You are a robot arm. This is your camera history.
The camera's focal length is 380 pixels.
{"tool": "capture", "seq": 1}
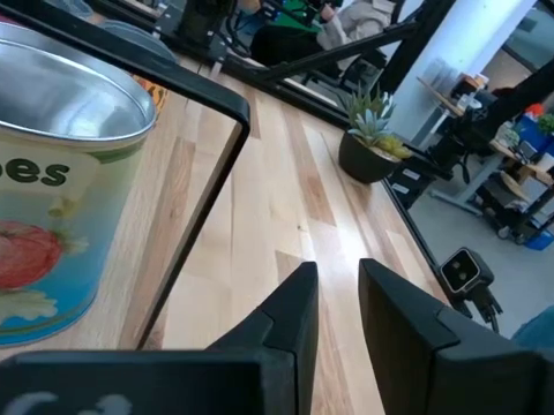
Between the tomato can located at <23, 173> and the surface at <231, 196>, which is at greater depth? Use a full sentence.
When the tomato can located at <23, 173> and the surface at <231, 196> are compared by camera distance, the farther is the surface at <231, 196>.

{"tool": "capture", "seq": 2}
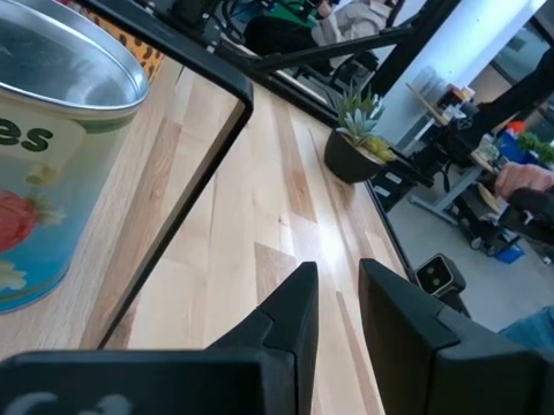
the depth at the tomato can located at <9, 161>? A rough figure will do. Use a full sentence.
The z-distance from the camera to the tomato can located at <9, 161> is 11 centimeters.

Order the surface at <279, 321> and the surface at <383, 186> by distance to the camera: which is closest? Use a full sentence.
The nearer to the camera, of the surface at <279, 321> and the surface at <383, 186>, is the surface at <279, 321>.

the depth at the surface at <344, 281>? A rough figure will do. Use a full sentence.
The photo places the surface at <344, 281> at a depth of 39 centimeters.

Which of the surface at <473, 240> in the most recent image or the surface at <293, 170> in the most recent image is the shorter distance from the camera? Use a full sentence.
Of the surface at <293, 170> in the most recent image and the surface at <473, 240> in the most recent image, the one nearer the lens is the surface at <293, 170> in the most recent image.

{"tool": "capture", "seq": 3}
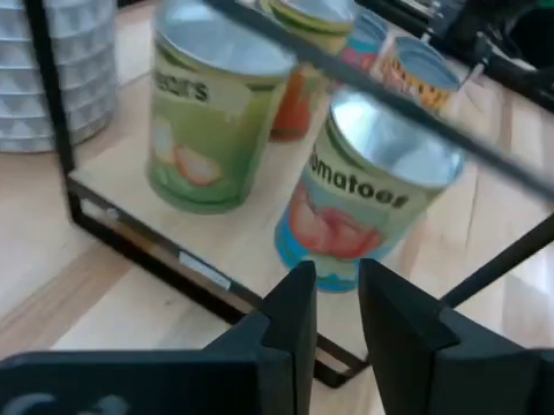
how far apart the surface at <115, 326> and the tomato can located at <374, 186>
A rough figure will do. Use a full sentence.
The straight-line distance between the surface at <115, 326> and the tomato can located at <374, 186> is 17 centimeters.

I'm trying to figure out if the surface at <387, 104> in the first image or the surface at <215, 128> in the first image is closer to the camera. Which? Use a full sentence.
Between the surface at <387, 104> in the first image and the surface at <215, 128> in the first image, the one that comes first in depth is the surface at <215, 128> in the first image.

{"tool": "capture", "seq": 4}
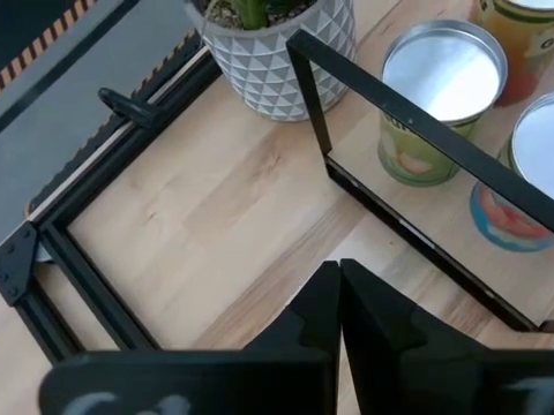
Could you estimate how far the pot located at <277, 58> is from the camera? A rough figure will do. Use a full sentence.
In this image, the depth of the pot located at <277, 58> is roughly 29 centimeters.

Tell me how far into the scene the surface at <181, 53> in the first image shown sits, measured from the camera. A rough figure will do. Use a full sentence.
The photo places the surface at <181, 53> in the first image shown at a depth of 65 centimeters.

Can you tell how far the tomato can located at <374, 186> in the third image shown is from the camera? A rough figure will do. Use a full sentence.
The camera depth at the tomato can located at <374, 186> in the third image shown is 16 centimeters.

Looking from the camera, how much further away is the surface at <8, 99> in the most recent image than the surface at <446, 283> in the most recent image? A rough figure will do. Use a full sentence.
The front-to-back separation from the surface at <446, 283> in the most recent image back to the surface at <8, 99> in the most recent image is 147 centimeters.

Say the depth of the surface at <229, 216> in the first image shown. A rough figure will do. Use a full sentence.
The range from the camera to the surface at <229, 216> in the first image shown is 36 centimeters.

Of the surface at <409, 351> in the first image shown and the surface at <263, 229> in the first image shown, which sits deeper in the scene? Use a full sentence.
Checking the surface at <409, 351> in the first image shown against the surface at <263, 229> in the first image shown, the farther from the camera turns out to be the surface at <263, 229> in the first image shown.

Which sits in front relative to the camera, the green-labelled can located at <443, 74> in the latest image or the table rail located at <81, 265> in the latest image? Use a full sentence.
Out of the green-labelled can located at <443, 74> in the latest image and the table rail located at <81, 265> in the latest image, closest to the camera is the green-labelled can.

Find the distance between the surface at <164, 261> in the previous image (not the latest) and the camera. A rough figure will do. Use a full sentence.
The distance between the lens and the surface at <164, 261> in the previous image (not the latest) is 23 centimeters.

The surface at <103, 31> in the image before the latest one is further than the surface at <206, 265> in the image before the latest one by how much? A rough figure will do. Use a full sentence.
Depth-wise, the surface at <103, 31> in the image before the latest one exceeds the surface at <206, 265> in the image before the latest one by 4 centimeters.

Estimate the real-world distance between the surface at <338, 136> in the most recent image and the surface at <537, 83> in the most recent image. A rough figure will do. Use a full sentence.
Between the surface at <338, 136> in the most recent image and the surface at <537, 83> in the most recent image, the distance is 17 centimeters.

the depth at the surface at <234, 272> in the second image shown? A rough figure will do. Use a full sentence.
The photo places the surface at <234, 272> in the second image shown at a depth of 31 centimeters.

